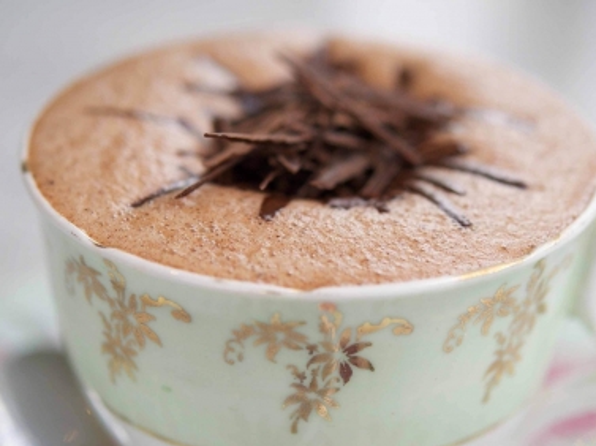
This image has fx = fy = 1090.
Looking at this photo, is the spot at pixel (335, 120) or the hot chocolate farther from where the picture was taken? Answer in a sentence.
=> That's the spot at pixel (335, 120).
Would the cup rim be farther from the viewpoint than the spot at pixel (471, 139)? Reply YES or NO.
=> NO
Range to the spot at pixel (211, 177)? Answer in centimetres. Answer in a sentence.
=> It's 15.8 cm away.
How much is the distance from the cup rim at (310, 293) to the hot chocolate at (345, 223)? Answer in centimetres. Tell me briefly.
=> 1.8 cm or so.
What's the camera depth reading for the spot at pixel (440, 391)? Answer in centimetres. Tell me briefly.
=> 15.1 cm or so.
